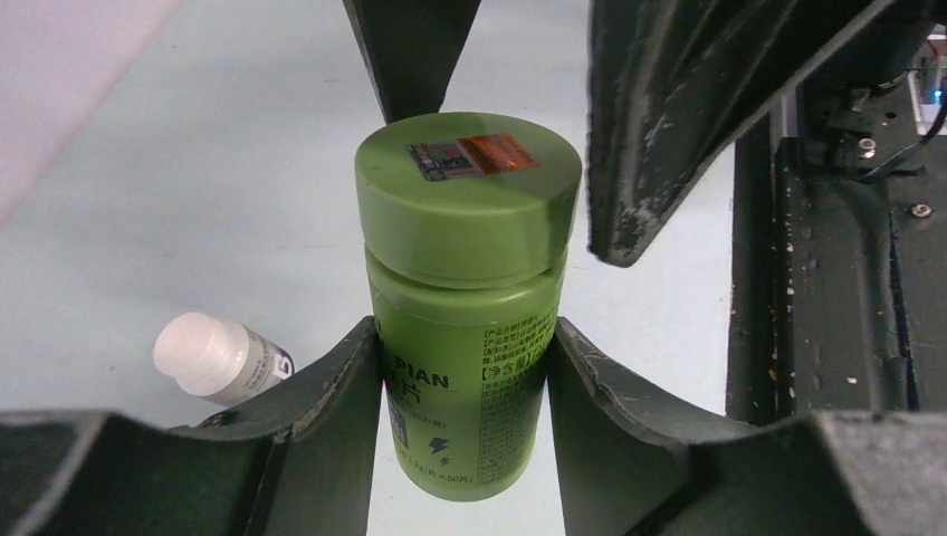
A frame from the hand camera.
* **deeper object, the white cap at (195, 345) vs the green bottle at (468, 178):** the white cap
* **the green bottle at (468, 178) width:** 0.04 meters
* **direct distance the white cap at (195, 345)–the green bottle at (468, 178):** 0.25 meters
